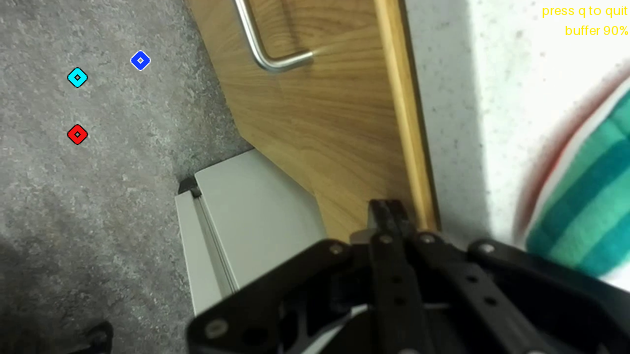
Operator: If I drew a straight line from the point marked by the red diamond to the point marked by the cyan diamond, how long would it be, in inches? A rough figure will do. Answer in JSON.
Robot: {"result_in": 5}
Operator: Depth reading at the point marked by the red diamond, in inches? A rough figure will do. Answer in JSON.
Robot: {"result_in": 32}
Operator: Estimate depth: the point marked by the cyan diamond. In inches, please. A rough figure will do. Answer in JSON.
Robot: {"result_in": 31}
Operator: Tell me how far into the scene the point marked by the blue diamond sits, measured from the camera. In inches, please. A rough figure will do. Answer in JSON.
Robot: {"result_in": 33}
